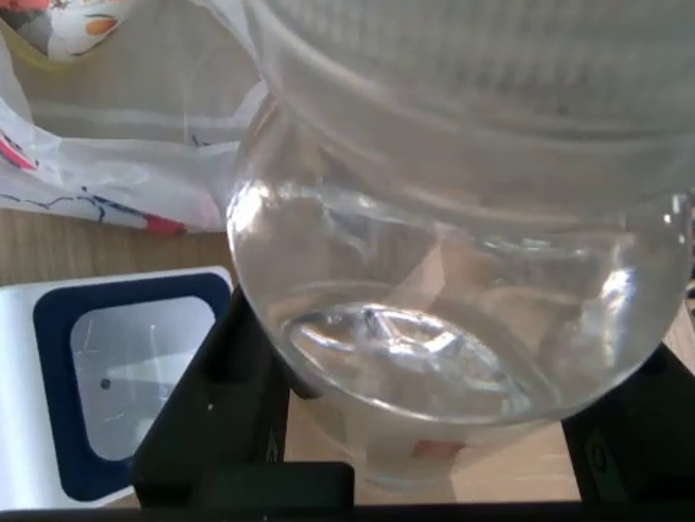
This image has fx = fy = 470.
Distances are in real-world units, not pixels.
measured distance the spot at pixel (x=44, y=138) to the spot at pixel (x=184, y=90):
6.4in
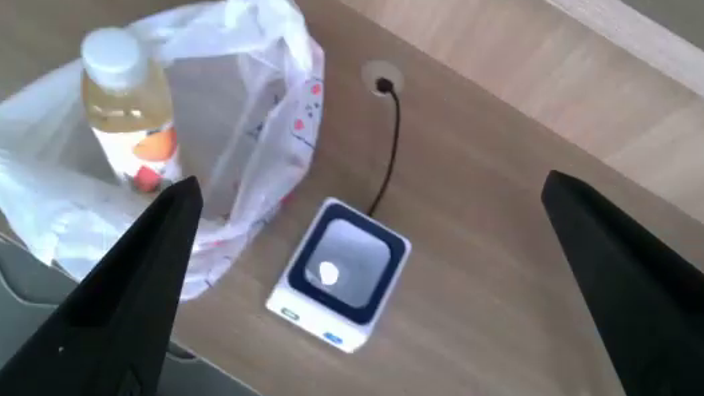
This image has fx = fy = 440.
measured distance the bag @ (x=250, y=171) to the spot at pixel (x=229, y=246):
3.1in
